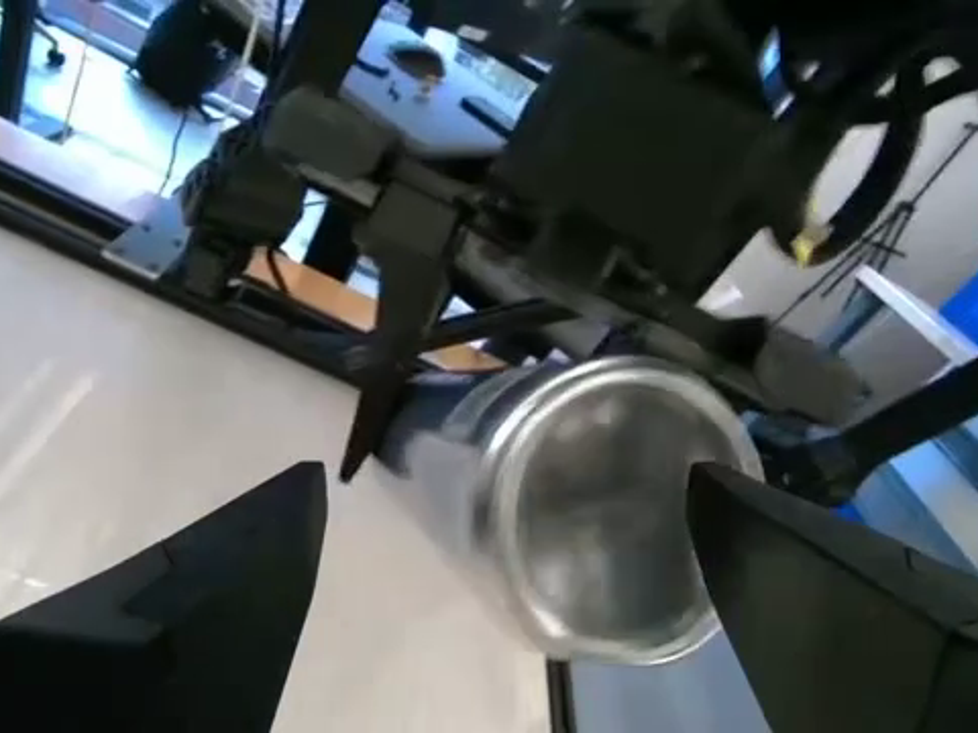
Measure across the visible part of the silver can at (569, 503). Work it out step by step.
Physical span ≈ 5.4 cm
Opposite edges: (569, 367), (569, 658)
Span in the image = 658 - 367 = 291 px
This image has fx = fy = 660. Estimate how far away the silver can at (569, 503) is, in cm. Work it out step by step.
Distance = focal length * physical span / span in the image = 660 * 5.4 / 291 = 12.2 cm
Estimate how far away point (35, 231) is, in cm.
56.1
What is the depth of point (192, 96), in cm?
285.8
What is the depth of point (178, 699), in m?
0.062
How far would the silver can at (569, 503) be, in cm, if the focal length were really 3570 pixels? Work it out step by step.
Distance = focal length * physical span / span in the image = 3570 * 5.4 / 291 = 66.2 cm
